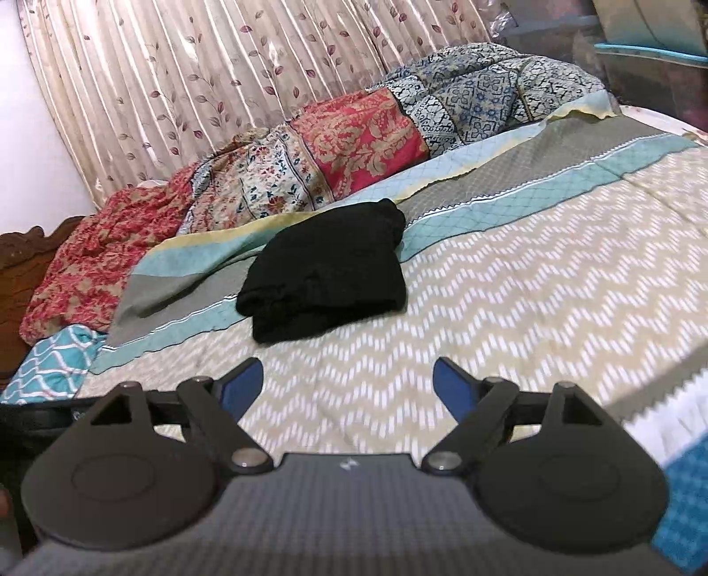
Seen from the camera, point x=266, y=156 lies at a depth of 0.74m.
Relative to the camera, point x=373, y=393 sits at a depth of 0.27m.
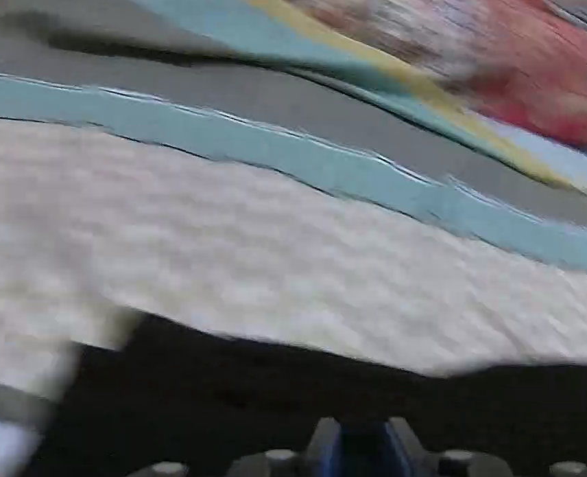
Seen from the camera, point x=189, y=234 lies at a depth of 0.35m.
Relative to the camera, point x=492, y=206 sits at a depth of 0.51m.
